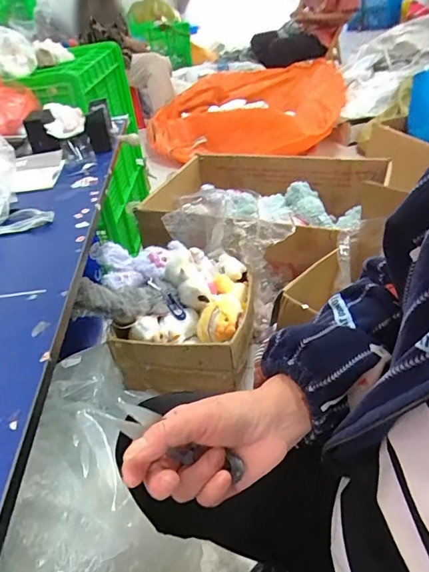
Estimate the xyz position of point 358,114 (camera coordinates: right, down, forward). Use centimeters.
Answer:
(73.8, -87.7, 214.8)

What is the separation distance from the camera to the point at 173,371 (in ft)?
2.713

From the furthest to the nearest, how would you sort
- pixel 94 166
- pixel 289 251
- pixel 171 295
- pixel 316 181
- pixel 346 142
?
pixel 346 142 > pixel 316 181 > pixel 289 251 > pixel 171 295 > pixel 94 166

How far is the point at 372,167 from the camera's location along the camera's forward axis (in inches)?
52.82

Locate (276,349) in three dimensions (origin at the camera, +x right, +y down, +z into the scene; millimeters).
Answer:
(51, 51, 342)

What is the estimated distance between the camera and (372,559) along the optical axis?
0.294 metres

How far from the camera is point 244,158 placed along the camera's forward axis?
4.694 feet

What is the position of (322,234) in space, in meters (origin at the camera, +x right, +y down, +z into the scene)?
(0.272, -0.131, 1.062)

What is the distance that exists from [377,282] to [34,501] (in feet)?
1.506

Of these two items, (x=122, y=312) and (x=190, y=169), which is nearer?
(x=122, y=312)

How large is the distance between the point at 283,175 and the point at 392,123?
1.711 ft

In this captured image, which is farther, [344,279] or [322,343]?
[344,279]

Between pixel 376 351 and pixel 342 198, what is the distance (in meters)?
1.143

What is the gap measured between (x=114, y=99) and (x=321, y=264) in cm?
95.4

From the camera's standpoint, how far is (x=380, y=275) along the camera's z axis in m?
0.387

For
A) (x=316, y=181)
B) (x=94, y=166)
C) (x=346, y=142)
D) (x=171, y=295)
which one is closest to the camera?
(x=94, y=166)

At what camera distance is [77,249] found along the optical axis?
1.674ft

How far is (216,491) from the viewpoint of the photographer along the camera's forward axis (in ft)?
0.942

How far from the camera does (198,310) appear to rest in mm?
893

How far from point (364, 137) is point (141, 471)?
227.8 centimetres

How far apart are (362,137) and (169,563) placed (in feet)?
7.023

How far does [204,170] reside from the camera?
1.546 m

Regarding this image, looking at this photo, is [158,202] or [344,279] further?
[158,202]
